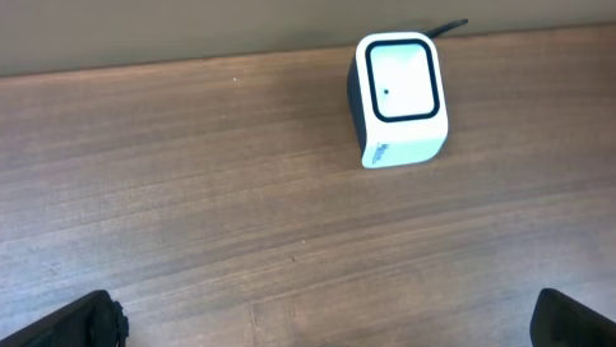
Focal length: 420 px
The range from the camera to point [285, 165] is 448 mm.
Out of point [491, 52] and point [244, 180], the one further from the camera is point [491, 52].
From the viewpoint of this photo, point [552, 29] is 569 mm away.
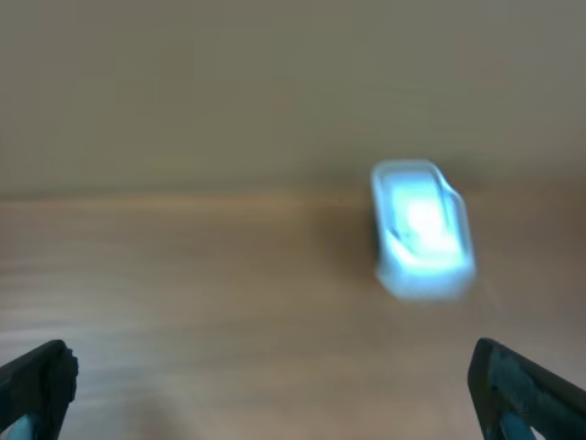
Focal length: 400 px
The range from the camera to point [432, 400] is 428 mm.
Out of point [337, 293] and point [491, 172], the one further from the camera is point [491, 172].
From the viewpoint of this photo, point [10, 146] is 470 mm away.
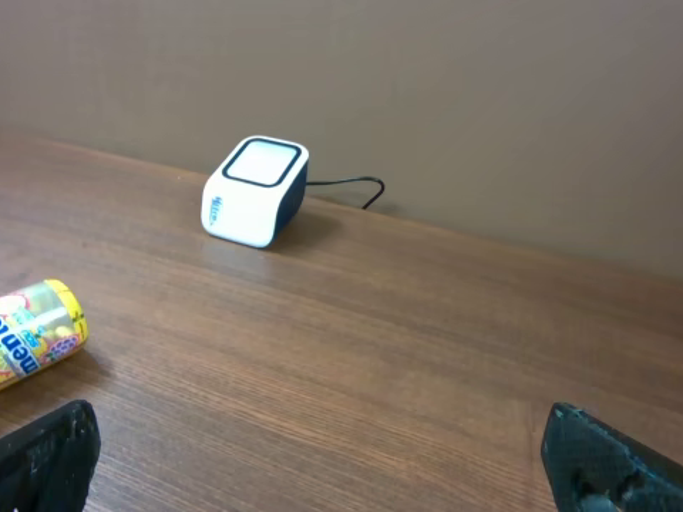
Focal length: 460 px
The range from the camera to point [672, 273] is 574 mm.
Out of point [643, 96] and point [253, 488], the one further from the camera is point [643, 96].
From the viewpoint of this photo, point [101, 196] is 566 mm away.
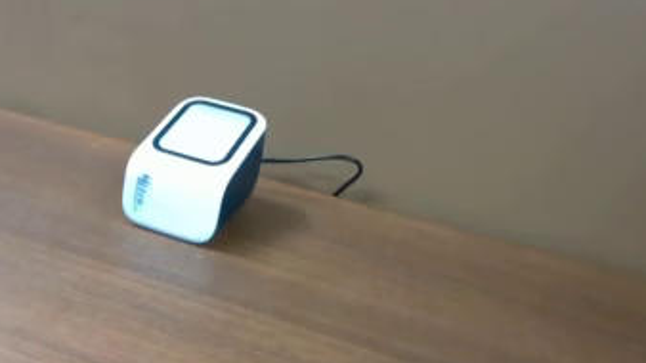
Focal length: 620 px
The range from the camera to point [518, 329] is 482 mm.
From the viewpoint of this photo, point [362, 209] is 637 mm away.
